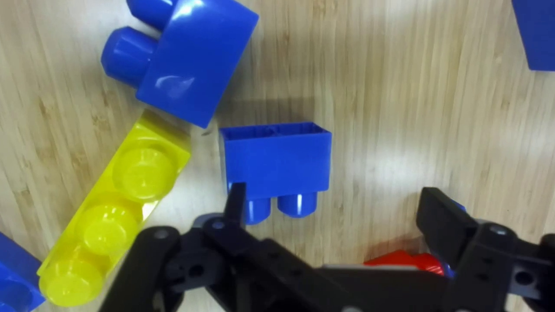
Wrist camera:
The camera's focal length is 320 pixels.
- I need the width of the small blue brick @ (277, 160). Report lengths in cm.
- 6.1 cm.
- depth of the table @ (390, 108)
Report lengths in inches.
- 8.9 in.
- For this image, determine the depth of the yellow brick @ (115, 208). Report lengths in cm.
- 14.6 cm.
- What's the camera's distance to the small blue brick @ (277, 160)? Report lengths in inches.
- 6.9 in.
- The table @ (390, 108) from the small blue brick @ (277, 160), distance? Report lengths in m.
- 0.102 m.
